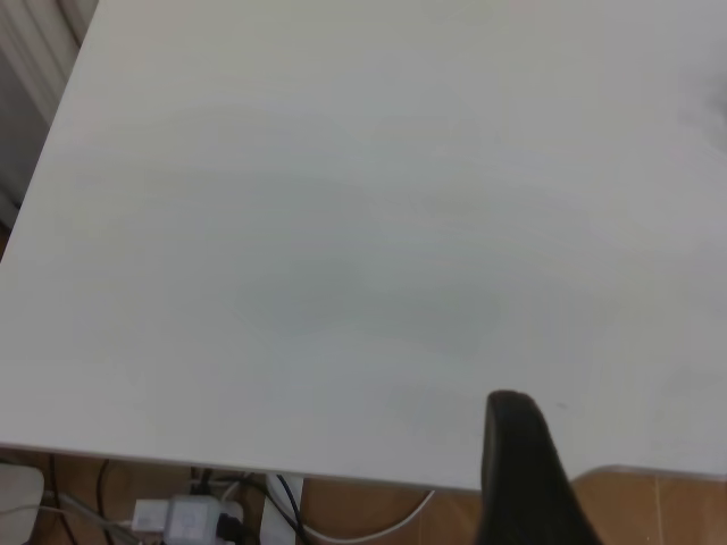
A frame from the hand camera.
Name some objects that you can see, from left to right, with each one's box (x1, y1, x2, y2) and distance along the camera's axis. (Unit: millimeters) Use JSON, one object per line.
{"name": "white curtain", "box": [0, 0, 98, 227], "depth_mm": 753}
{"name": "white plastic object", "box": [0, 464, 44, 545], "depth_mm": 1269}
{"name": "white plastic object", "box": [132, 500, 169, 534], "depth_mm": 1130}
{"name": "white plastic object", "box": [164, 496, 222, 545], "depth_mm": 1106}

